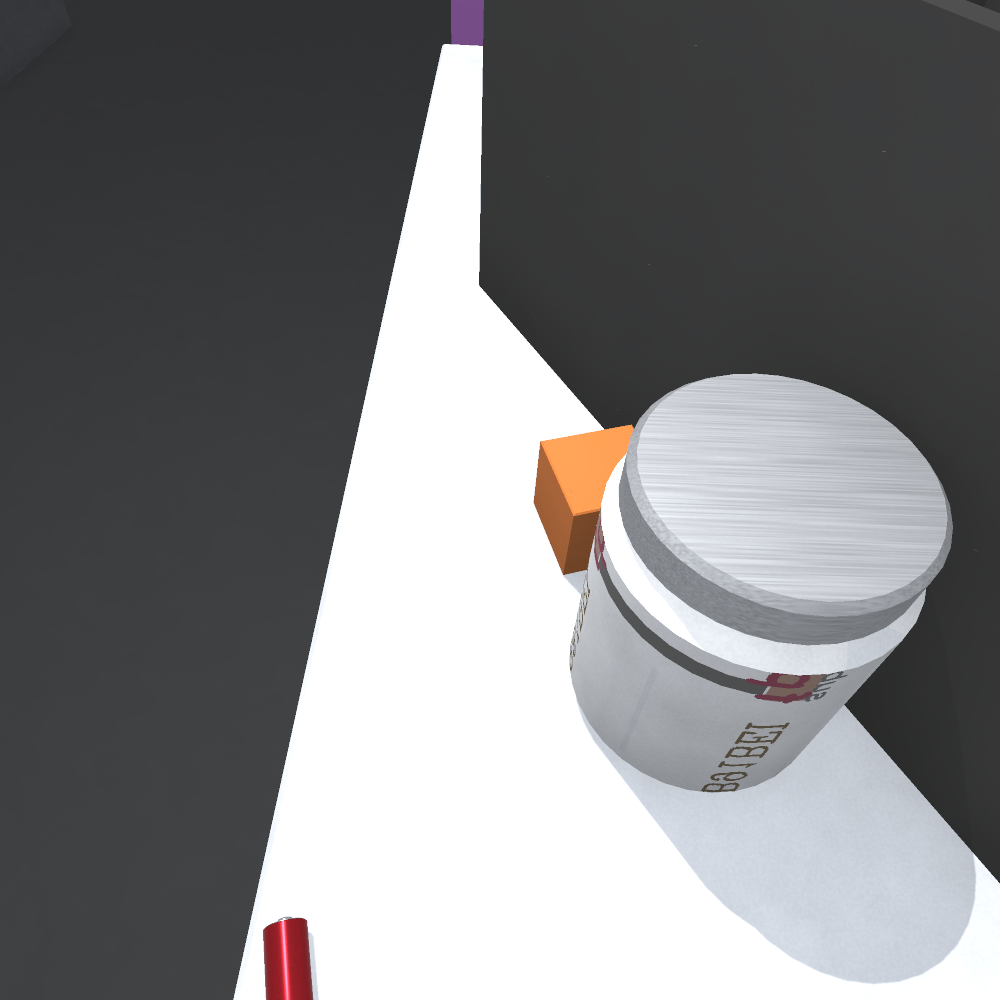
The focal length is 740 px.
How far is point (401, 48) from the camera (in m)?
2.71
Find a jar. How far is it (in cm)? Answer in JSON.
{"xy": [749, 576], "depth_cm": 14.4}
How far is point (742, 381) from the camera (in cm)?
18.1
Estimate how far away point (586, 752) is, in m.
0.22
